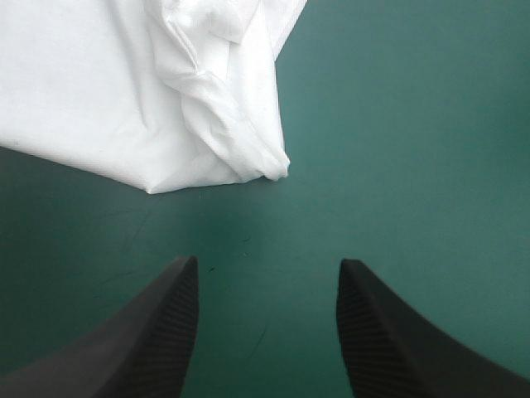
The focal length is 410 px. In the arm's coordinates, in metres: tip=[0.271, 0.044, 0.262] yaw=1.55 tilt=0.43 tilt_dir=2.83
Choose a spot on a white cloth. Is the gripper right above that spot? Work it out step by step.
White cloth: at (151, 95)
Going straight down, the gripper lands at: (232, 235)
Offset right in the image ≈ -0.060 m
Offset up in the image ≈ 0.100 m
Image right, in the arm's axes = (cos(yaw), sin(yaw)) = (cos(1.55), sin(1.55)) = (0.021, 1.000)
Image up, in the arm's axes = (-sin(yaw), cos(yaw)) = (-1.000, 0.021)
Move = offset right · image right + offset up · image up = -0.060 · (0.021, 1.000) + 0.100 · (-1.000, 0.021) = (-0.101, -0.058) m
Target = tip + move = (0.271, 0.044) + (-0.101, -0.058) = (0.170, -0.014) m
Distance to move = √((-0.101)² + (-0.058)²) = 0.116 m
Lined up (within 0.02 m)? 0.116 ≥ 0.02, so no
